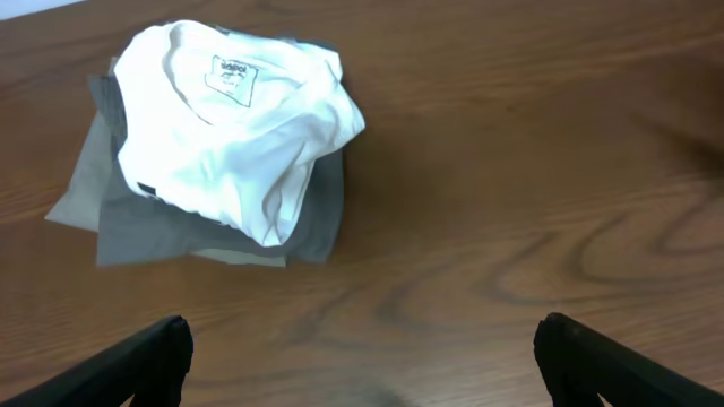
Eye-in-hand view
Query: Estimate how much forward motion is left before the fingertips draw level with the fabric near 149,232. Use a full sentence.
Result: The fingertips would draw even with the fabric near 149,232 after a forward move of 24.9 centimetres.
Query: how much left or right till im lined up with the fabric near 149,232
Use a full sentence.
Result: To line the gripper up with the fabric near 149,232, it needs to move 21.8 centimetres to the left.
Query: Before grasping the white T-shirt near 240,106, does the gripper need to go left? Yes or no?
Result: Yes.
Query: How far back from the lens is the white T-shirt near 240,106? Use a full sentence.
Result: The distance between the camera and the white T-shirt near 240,106 comes out to 36.3 centimetres.
